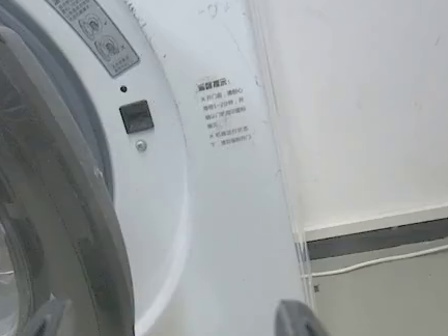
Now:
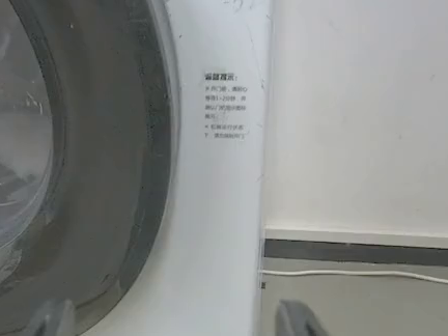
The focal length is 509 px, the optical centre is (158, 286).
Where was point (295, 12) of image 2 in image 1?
[282, 14]
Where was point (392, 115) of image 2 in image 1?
[406, 88]
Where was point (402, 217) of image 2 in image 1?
[444, 187]
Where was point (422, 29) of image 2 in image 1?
out of view
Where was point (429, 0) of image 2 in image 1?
out of view
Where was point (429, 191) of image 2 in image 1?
out of view
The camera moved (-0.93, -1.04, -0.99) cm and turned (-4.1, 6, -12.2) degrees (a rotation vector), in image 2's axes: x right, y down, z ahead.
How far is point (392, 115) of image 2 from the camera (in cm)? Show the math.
Match in image 1: (406, 88)
Lens distortion: small
Corrected for the turn = (406, 88) rotated by (4.1, -6, 12.2) degrees = (387, 107)
Parallax in y = 107 - 115 = -8 px, too small to triangulate
Depth by eye: about 83.7 cm
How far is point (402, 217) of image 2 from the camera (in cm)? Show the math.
Match in image 1: (444, 187)
Lens distortion: small
Corrected for the turn = (444, 187) rotated by (4.1, -6, 12.2) degrees = (398, 210)
Parallax in y = 210 - 217 = -7 px, too small to triangulate
Depth by eye: about 93.4 cm
